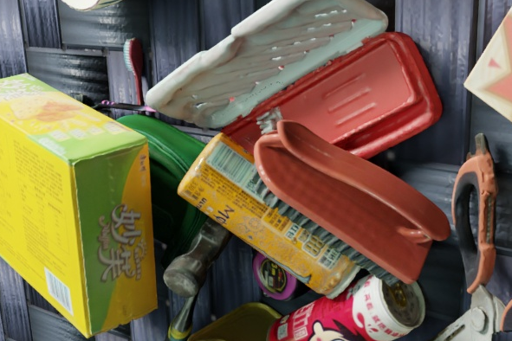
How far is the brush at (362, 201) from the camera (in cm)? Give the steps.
Opposite edges: (258, 138), (428, 251)
True size across the line of sight ≈ 14.4 cm
Size in pixels = √((428 - 258)² + (251 - 138)²) = 204 px
Focal length ≈ 790 px
Distance from the camera = focal length · true size / size in pixels = 790 · 14.4 / 204 = 55.8 cm
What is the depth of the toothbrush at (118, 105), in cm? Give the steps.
Opposite edges: (70, 95), (155, 110)
True size across the line of sight ≈ 8.0 cm
Size in pixels = √((155 - 70)² + (110 - 95)²) = 86 px
Distance from the camera = focal length · true size / size in pixels = 790 · 8.0 / 86 = 73.5 cm
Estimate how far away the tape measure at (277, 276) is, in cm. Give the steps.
Opposite edges: (253, 254), (307, 290)
True size across the line of sight ≈ 5.4 cm
Size in pixels = √((307 - 253)² + (290 - 254)²) = 65 px
Distance from the camera = focal length · true size / size in pixels = 790 · 5.4 / 65 = 65.6 cm
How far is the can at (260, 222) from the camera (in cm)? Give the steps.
Opposite edges: (195, 158), (355, 276)
True size across the line of sight ≈ 15.1 cm
Size in pixels = √((355 - 195)² + (276 - 158)²) = 199 px
Distance from the camera = focal length · true size / size in pixels = 790 · 15.1 / 199 = 59.9 cm
